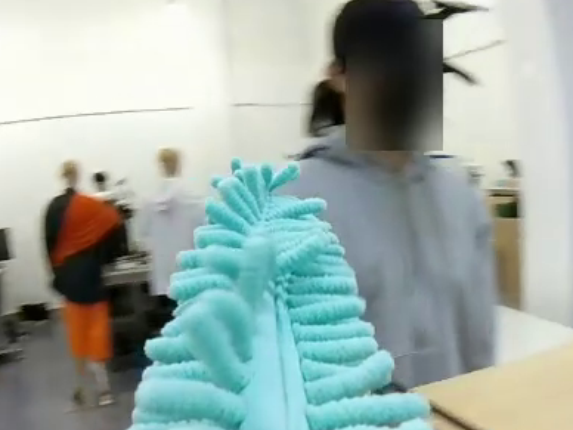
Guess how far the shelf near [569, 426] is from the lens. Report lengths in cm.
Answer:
Looks like 38.2 centimeters.
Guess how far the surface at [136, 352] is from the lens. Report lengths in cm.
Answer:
Looks like 415.8 centimeters.
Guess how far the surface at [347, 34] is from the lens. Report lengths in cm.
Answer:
Looks like 70.3 centimeters.
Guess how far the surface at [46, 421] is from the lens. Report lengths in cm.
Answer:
Looks like 295.6 centimeters.
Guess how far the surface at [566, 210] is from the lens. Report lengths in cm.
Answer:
Looks like 188.9 centimeters.
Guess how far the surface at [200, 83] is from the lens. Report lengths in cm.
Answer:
Looks like 591.7 centimeters.
